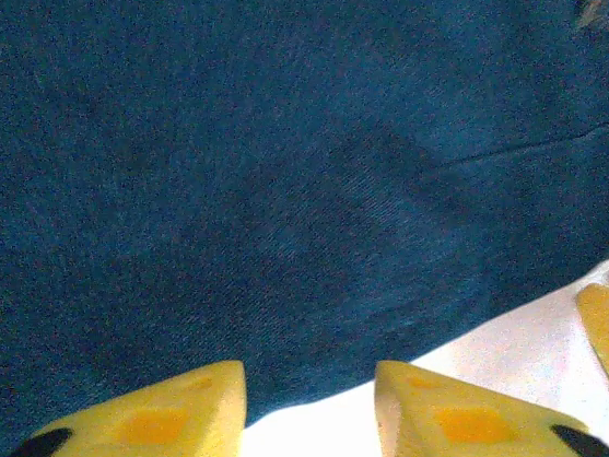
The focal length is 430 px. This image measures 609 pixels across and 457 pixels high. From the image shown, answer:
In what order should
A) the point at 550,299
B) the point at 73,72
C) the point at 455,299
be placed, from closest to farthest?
the point at 73,72 → the point at 455,299 → the point at 550,299

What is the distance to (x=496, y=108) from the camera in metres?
0.167

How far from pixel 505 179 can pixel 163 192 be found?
5.54 inches

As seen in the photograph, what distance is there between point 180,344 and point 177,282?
0.023m

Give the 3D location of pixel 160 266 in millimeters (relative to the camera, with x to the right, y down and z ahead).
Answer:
(-43, 11, 129)

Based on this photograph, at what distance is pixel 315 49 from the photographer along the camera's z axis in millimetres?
128

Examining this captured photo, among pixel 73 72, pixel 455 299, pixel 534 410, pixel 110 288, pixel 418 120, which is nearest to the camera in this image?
pixel 534 410

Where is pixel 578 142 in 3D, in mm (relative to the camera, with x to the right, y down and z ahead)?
(125, -39, 192)

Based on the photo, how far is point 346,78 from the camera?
0.442 ft

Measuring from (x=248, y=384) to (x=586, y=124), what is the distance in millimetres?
184

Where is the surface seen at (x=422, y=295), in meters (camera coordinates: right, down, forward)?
(0.050, 0.028, 0.182)

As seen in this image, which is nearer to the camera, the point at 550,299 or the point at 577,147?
the point at 577,147

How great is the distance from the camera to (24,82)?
0.098 m

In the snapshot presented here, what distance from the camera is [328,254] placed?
157 mm

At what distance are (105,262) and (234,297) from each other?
0.043 metres

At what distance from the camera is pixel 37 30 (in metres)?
0.096

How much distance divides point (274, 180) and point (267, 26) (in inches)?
1.76

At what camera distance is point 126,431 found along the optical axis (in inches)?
2.79

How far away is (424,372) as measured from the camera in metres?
0.083

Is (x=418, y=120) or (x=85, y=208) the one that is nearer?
(x=85, y=208)

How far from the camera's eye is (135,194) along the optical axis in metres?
0.118

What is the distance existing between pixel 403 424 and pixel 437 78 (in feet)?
0.390

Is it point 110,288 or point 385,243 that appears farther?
point 385,243
